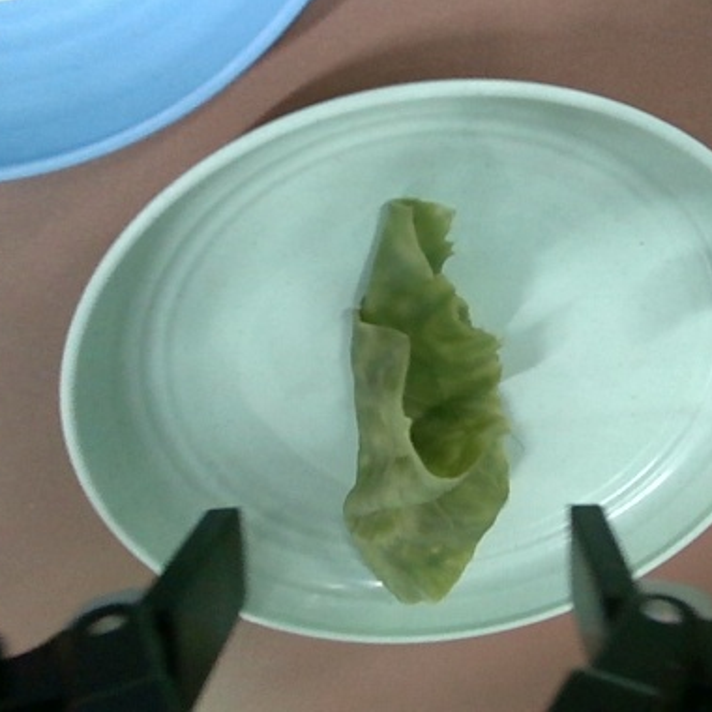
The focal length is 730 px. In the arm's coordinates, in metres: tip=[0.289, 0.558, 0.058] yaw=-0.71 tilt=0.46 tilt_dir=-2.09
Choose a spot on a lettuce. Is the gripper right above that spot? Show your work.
Lettuce: pixel (424, 403)
Spot straight below the gripper: (402, 444)
Offset right in the picture ≈ 0.007 m
Offset up in the picture ≈ 0.004 m
Picture right, in the arm's axes = (cos(yaw), sin(yaw)) = (cos(-0.71), sin(-0.71)) = (0.758, -0.652)
Picture up, in the arm's axes = (-sin(yaw), cos(yaw)) = (0.652, 0.758)
Move = offset right × picture right + offset up × picture up = 0.007 × (0.758, -0.652) + 0.004 × (0.652, 0.758) = (0.008, -0.002) m
Target = tip + move = (0.289, 0.558) + (0.008, -0.002) = (0.297, 0.556) m
Distance to move = √(0.008² + (-0.002)²) = 0.008 m
Lined up (within 0.02 m)? 0.008 < 0.02, so yes
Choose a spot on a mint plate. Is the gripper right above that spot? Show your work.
Mint plate: pixel (677, 263)
Spot straight below the gripper: (402, 444)
Offset right in the picture ≈ 0.074 m
Offset up in the picture ≈ 0.038 m
Picture right, in the arm's axes = (cos(yaw), sin(yaw)) = (cos(-0.71), sin(-0.71)) = (0.758, -0.652)
Picture up, in the arm's axes = (-sin(yaw), cos(yaw)) = (0.652, 0.758)
Move = offset right × picture right + offset up × picture up = 0.074 × (0.758, -0.652) + 0.038 × (0.652, 0.758) = (0.081, -0.019) m
Target = tip + move = (0.289, 0.558) + (0.081, -0.019) = (0.370, 0.539) m
Distance to move = √(0.081² + (-0.019)²) = 0.083 m
Lined up (within 0.02 m)? 0.083 ≥ 0.02, so no
